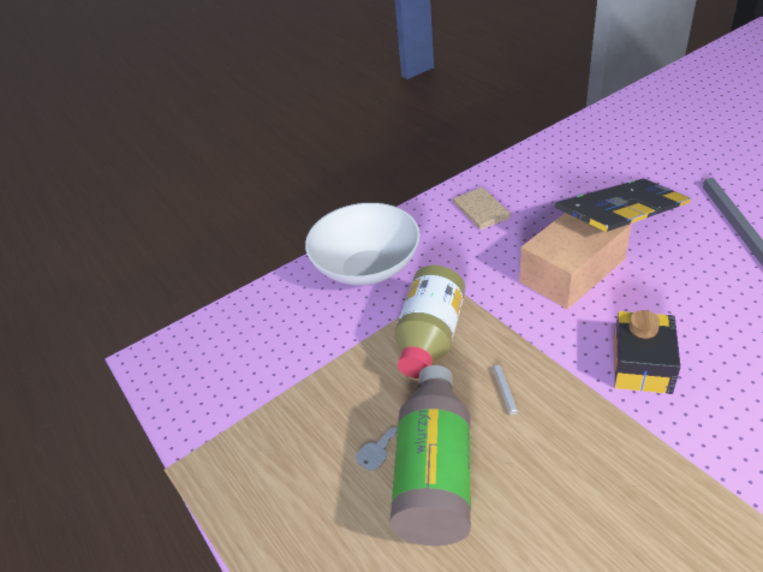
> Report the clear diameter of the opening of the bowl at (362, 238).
12 cm
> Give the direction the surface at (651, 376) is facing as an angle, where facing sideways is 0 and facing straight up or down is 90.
0 degrees
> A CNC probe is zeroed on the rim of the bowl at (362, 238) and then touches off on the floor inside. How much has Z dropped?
4 cm
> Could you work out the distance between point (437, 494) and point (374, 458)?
11 cm
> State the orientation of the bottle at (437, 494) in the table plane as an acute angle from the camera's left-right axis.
85 degrees
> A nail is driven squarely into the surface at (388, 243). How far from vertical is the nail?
41 degrees
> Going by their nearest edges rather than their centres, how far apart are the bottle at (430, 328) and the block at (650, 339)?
15 cm
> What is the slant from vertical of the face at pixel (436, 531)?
0 degrees
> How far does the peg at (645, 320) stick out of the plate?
1 cm
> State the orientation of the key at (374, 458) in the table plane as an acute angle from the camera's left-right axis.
51 degrees
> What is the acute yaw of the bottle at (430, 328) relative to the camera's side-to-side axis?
74 degrees
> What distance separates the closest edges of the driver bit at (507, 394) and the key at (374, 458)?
10 cm
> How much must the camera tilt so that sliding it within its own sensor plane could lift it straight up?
44 degrees
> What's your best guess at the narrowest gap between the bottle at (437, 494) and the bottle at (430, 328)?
1 cm
